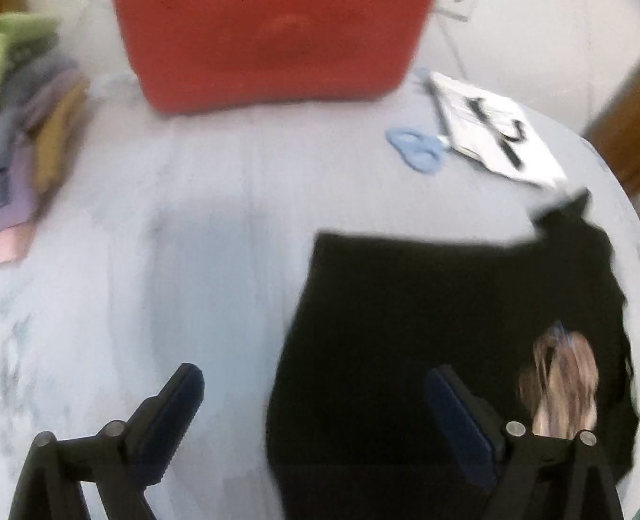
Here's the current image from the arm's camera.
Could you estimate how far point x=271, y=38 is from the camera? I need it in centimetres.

The camera sees point x=271, y=38 at a depth of 20.0 cm.

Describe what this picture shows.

A two-fingered gripper is held over a pale surface with a large dark cloth, a bundle of brownish thread-like strands, a red container, a stack of coloured fabrics, and a white paper-like item beside a blue-handled object.

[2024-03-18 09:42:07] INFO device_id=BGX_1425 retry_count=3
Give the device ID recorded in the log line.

BGX_1425

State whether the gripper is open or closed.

It is open.

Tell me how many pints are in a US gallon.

There are eight pints in a US gallon.

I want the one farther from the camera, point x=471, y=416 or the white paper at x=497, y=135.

Between point x=471, y=416 and the white paper at x=497, y=135, the greater distance from the camera belongs to the white paper at x=497, y=135.

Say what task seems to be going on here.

The gripper seems to be handling or about to handle a dark cloth on a table, perhaps for a sewing or craft task.

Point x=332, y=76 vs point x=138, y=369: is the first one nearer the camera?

no

